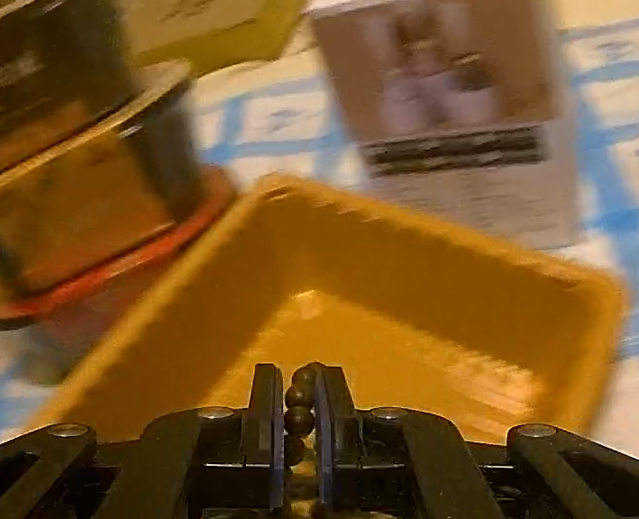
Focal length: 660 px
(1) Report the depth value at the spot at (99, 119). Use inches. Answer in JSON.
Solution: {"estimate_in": 15.1}
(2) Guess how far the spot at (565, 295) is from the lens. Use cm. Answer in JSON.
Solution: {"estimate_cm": 31.1}
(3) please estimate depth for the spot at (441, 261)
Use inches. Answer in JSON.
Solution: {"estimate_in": 13.5}
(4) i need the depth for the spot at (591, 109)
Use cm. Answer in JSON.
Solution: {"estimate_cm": 52.4}
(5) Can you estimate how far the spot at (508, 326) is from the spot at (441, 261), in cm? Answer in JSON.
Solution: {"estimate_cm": 4.9}
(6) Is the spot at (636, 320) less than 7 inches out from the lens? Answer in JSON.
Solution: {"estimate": false}
